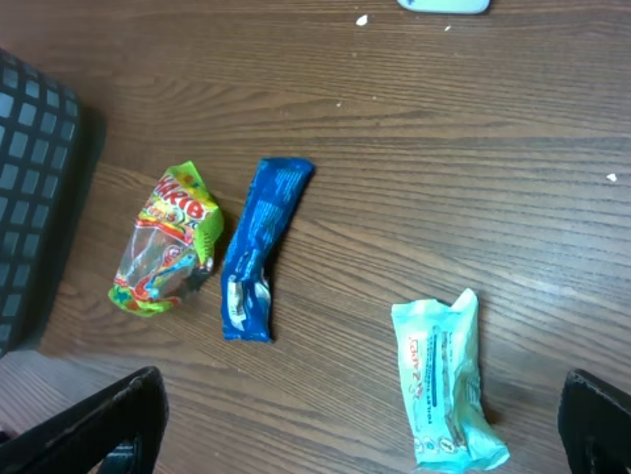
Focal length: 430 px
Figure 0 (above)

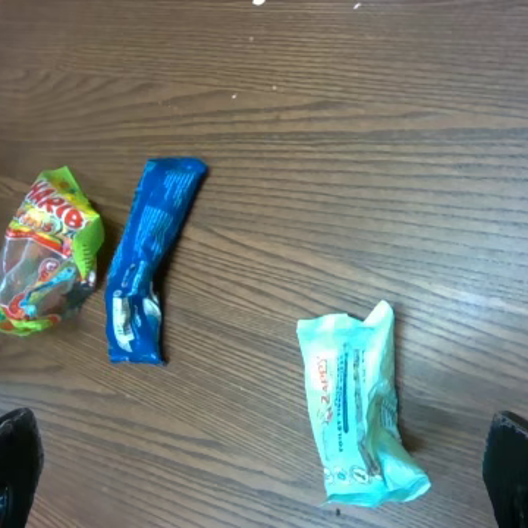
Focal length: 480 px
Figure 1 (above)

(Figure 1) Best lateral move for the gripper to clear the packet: left.
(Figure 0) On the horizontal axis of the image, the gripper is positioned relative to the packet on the left.
